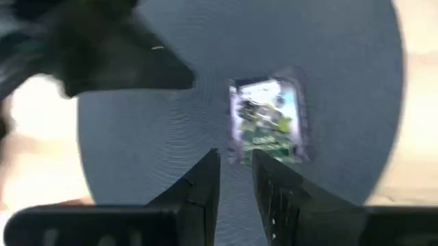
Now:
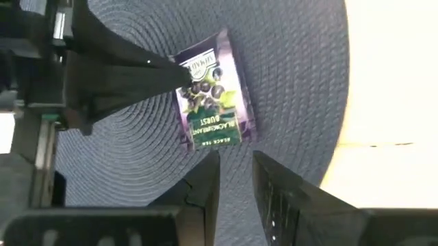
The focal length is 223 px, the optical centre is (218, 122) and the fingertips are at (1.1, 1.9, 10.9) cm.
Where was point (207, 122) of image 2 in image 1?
[261, 141]
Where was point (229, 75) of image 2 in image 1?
[290, 105]
